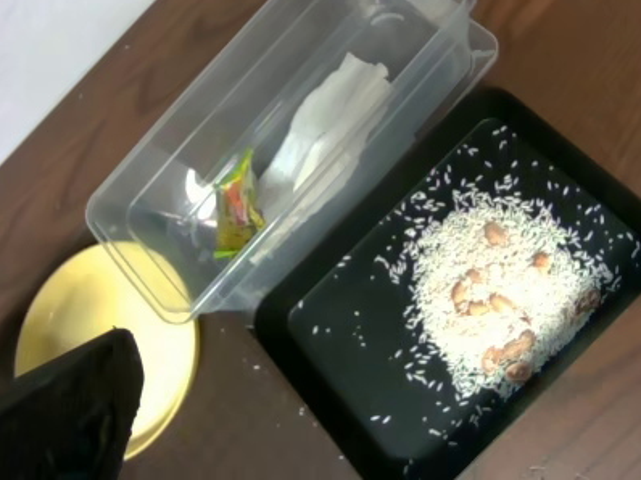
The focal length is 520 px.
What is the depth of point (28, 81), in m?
0.531
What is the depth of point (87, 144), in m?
0.541
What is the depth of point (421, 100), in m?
0.406
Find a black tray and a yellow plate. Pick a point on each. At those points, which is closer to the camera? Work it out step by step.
Black tray: pixel (334, 334), depth ≈ 42.2 cm
Yellow plate: pixel (90, 302), depth ≈ 48.4 cm
Comparison: 42.2 < 48.4
Answer: black tray
